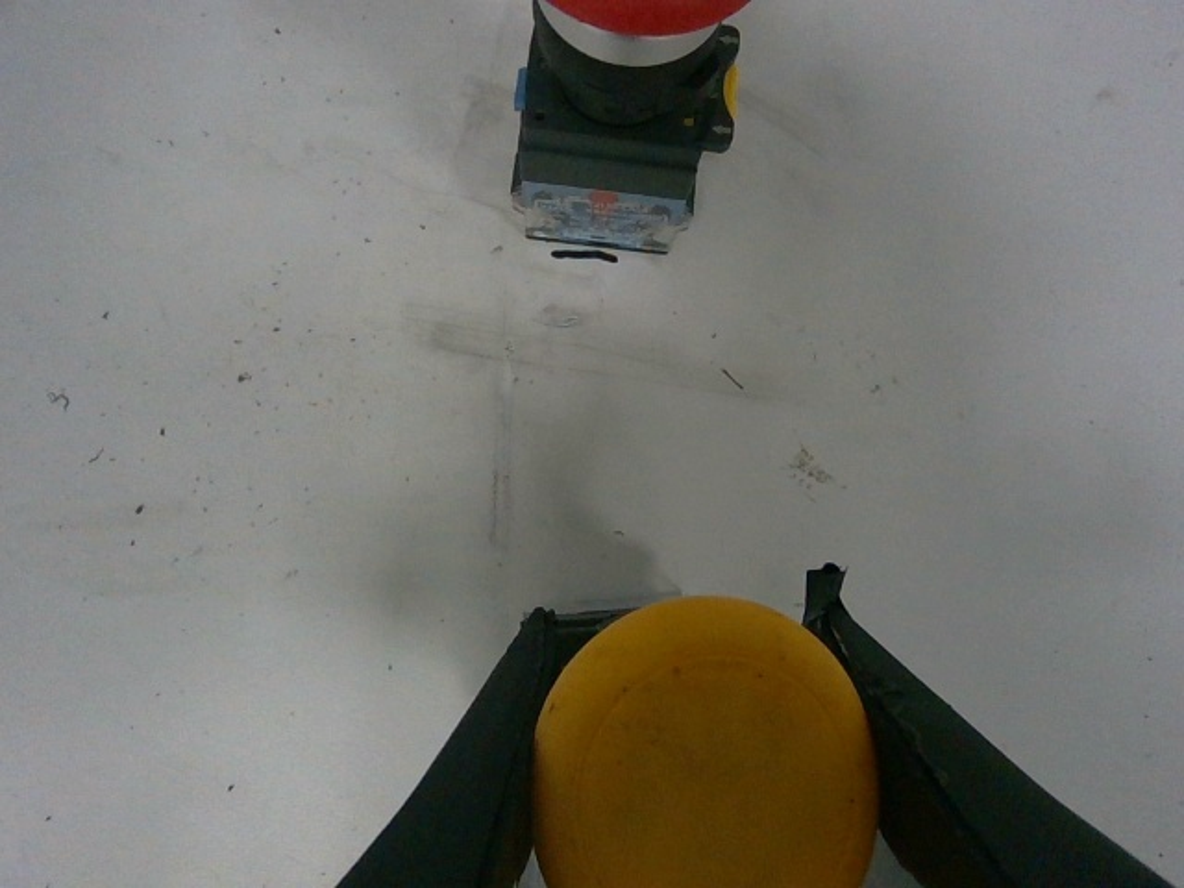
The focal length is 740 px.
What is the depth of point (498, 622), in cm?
15.0
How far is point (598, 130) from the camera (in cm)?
12.7
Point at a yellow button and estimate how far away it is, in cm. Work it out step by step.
Position in the image: (705, 753)
Endpoints: (535, 742), (872, 742)
Span in the image = 872 - 535 = 337 px
Actual span: about 3.6 cm
Distance from the camera = focal length * actual span / span in the image = 740 * 3.6 / 337 = 7.9 cm
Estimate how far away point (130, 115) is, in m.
0.16
